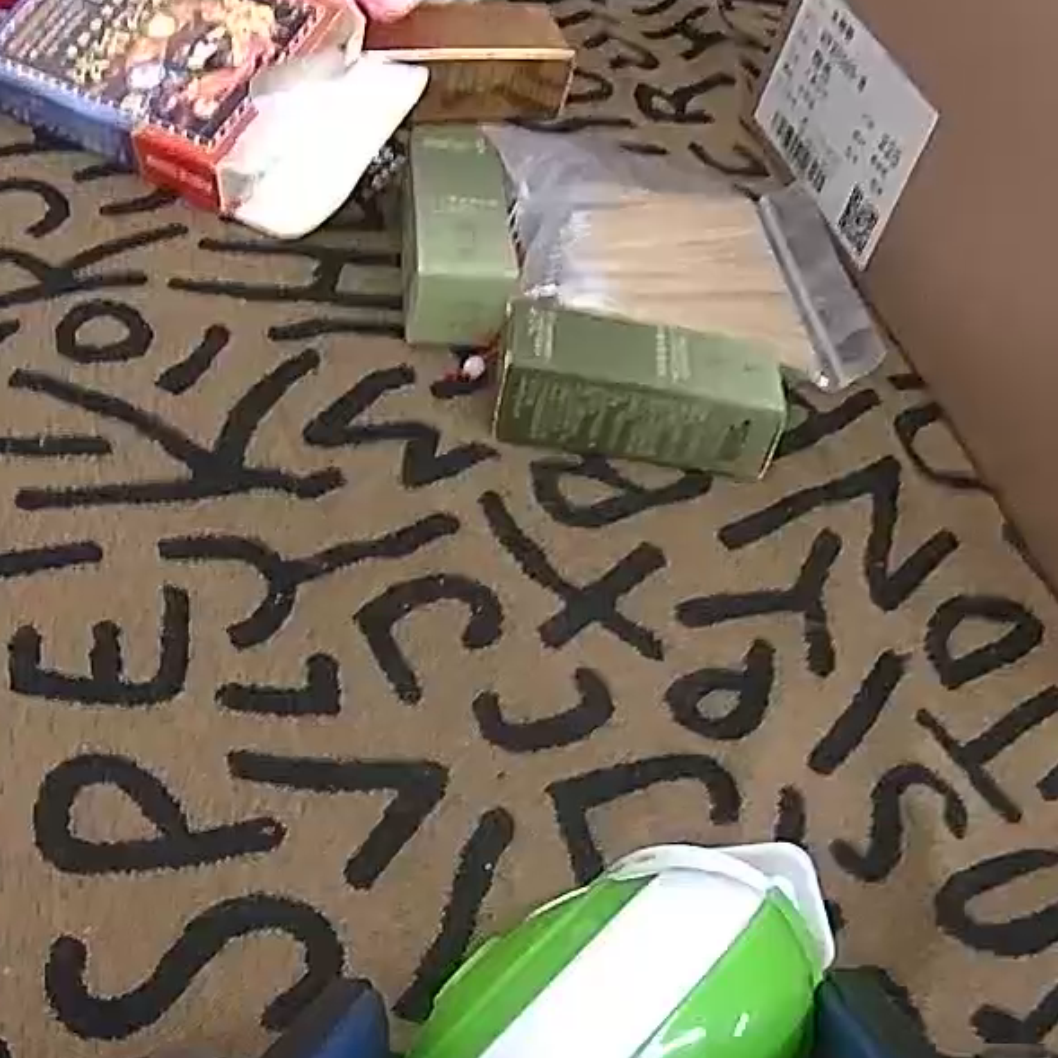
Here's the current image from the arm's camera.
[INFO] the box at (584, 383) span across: 0.029 m
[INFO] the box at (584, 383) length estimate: 0.062 m
